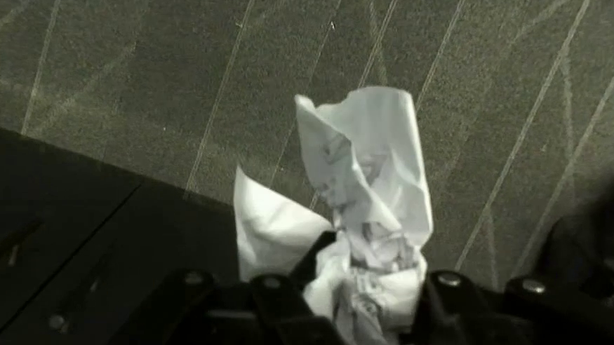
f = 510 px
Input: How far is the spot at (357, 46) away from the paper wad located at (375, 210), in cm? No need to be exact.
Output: 80
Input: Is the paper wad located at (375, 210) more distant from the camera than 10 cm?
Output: Yes
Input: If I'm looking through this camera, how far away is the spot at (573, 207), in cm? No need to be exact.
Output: 101
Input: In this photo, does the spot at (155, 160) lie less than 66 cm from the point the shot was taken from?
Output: No
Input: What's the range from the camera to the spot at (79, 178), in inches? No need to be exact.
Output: 29
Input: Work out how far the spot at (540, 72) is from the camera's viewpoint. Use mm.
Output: 946
